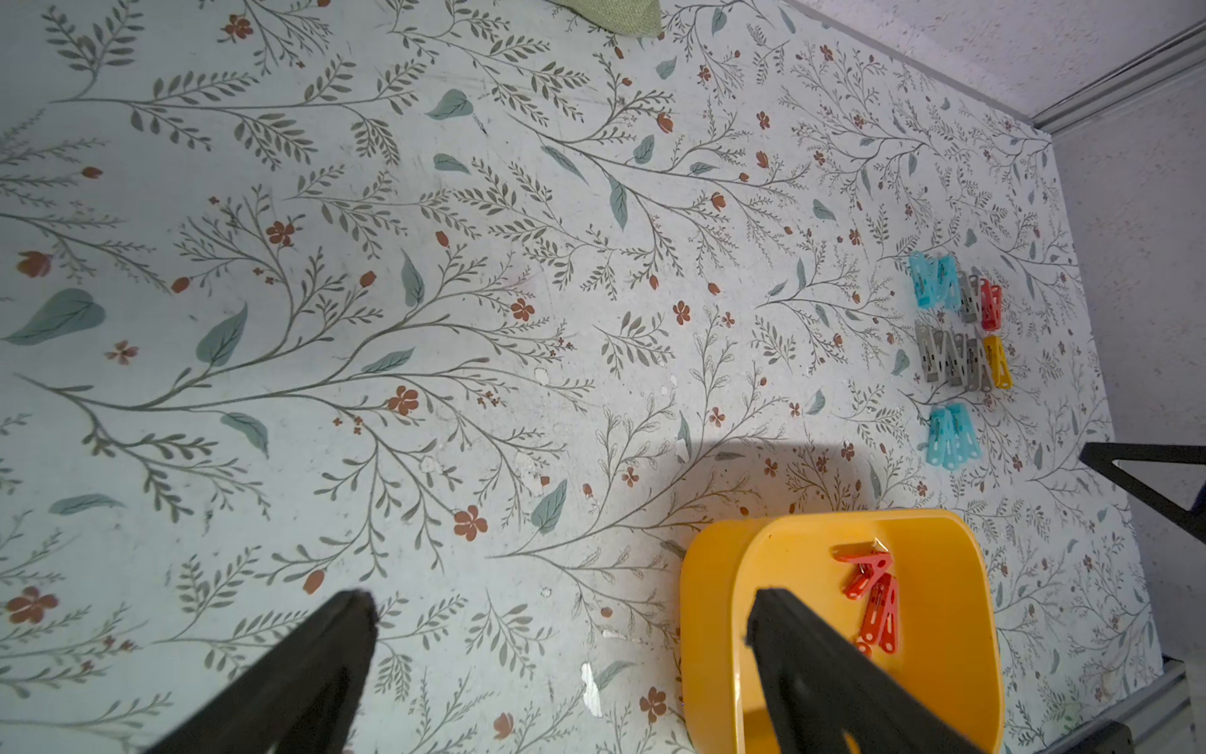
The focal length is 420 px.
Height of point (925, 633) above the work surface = 2 cm
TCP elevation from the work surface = 17 cm
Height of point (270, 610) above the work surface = 0 cm
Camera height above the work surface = 26 cm
